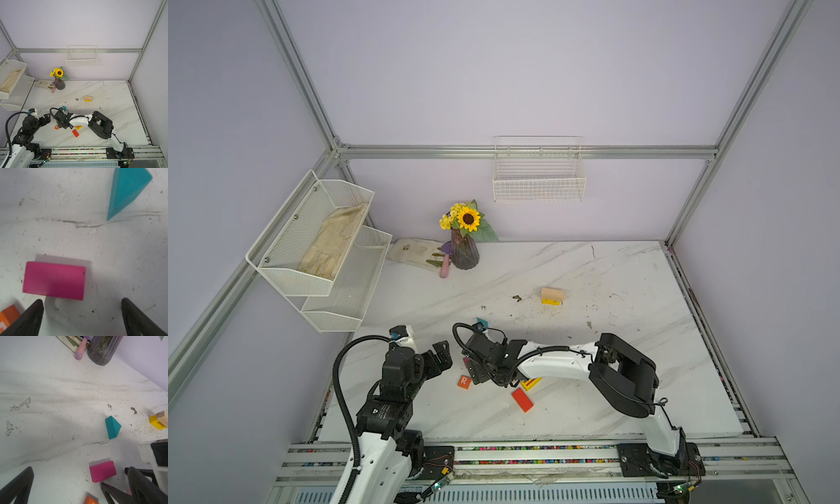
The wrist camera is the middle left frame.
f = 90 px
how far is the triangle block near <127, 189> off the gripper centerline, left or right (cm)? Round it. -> 4 cm right
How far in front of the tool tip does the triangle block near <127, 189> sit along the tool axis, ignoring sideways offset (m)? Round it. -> about 0.03 m
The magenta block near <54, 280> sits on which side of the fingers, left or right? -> left
